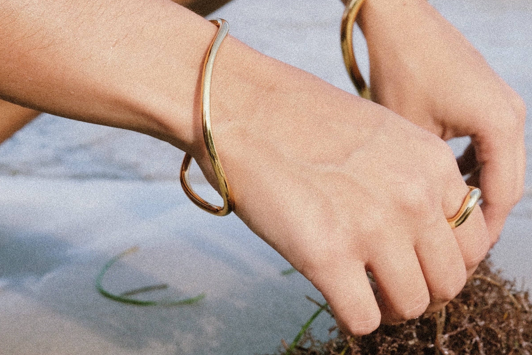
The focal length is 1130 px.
### Could you tell me how long the curved gold bangle near 209,134 is in the real world? No need to be exact.
64mm

